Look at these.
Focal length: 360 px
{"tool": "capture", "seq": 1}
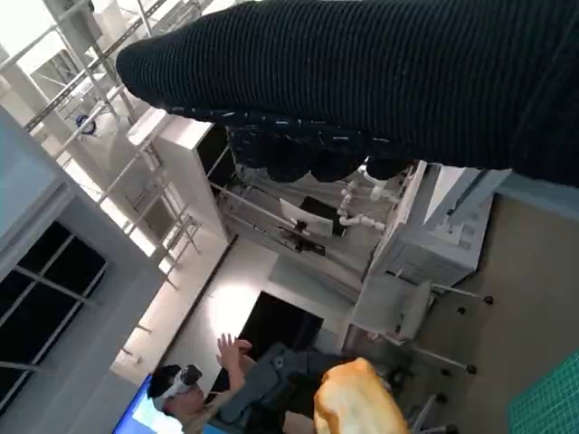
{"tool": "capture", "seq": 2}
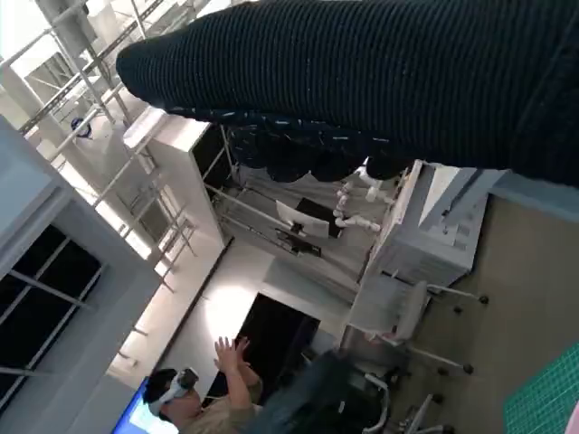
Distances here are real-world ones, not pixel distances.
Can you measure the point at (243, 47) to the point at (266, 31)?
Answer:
0.6 centimeters
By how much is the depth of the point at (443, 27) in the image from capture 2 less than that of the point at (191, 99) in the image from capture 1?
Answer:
2.3 centimeters
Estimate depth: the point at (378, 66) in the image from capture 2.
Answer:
6.7 centimeters
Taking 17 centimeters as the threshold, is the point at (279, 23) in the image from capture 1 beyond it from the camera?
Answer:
no
